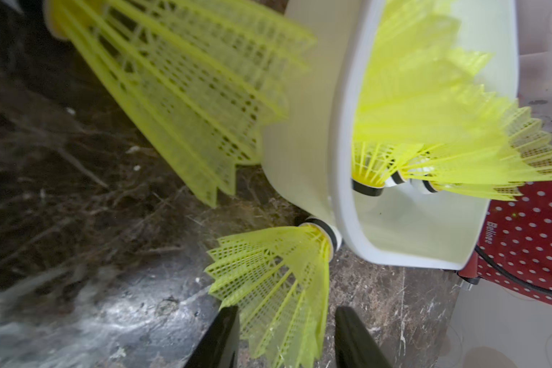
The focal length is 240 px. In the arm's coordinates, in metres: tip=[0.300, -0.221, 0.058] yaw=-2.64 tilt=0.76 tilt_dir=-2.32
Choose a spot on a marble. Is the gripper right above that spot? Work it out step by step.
Marble: pixel (81, 310)
Going straight down, the gripper lands at: (236, 272)
Offset right in the image ≈ -0.060 m
Offset up in the image ≈ 0.007 m (measured in the arm's xy plane; from this camera angle, the point appears below the landing spot)
Image right, in the arm's axes = (cos(yaw), sin(yaw)) = (cos(-2.64), sin(-2.64)) = (-0.877, -0.481)
Image up, in the arm's axes = (-sin(yaw), cos(yaw)) = (0.481, -0.877)
Move = offset right * image right + offset up * image up = -0.060 * (-0.877, -0.481) + 0.007 * (0.481, -0.877) = (0.056, 0.023) m
New position = tip + move = (0.300, -0.221) + (0.056, 0.023) = (0.356, -0.198) m
Length of the move = sqrt(0.056^2 + 0.023^2) = 0.061 m
Lined up (within 0.02 m)? 0.061 >= 0.02, so no
